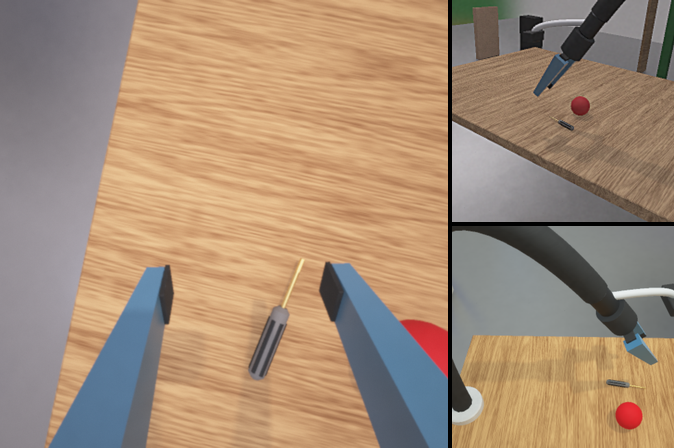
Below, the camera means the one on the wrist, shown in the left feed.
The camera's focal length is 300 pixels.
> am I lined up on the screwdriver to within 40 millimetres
no
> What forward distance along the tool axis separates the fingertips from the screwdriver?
approx. 42 millimetres
